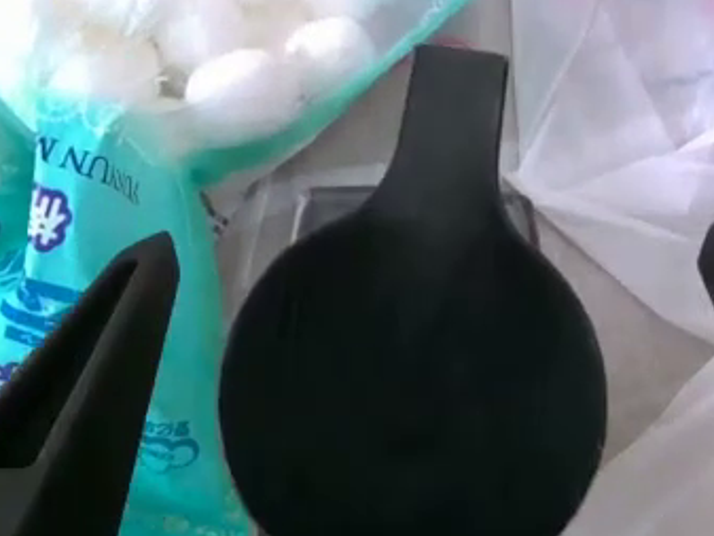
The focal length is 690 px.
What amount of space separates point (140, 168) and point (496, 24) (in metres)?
0.120

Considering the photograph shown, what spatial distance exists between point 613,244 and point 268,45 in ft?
0.339

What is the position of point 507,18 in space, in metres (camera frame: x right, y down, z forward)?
(0.045, -0.075, 0.207)

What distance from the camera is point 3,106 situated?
168mm

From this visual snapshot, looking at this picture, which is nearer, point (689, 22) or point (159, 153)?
point (159, 153)

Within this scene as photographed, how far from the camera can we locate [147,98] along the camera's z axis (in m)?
0.156

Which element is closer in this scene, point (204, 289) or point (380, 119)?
point (204, 289)

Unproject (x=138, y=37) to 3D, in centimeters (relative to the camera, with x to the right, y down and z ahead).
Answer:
(-4.9, -5.2, 15.8)

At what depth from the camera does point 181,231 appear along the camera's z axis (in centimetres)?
15.7

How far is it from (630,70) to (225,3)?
0.114 meters

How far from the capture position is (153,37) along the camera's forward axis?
6.26 inches

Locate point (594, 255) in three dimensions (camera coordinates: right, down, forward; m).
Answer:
(0.065, -0.003, 0.187)

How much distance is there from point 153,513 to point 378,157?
0.113 meters

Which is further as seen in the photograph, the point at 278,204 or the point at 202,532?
the point at 278,204

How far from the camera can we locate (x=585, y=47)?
0.662 ft

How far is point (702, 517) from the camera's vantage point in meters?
0.176

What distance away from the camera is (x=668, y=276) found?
0.178m

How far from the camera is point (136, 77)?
0.154m

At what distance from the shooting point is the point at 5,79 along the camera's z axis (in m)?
0.158

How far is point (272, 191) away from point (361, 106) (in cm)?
3.6

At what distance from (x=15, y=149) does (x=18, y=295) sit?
6.0 centimetres
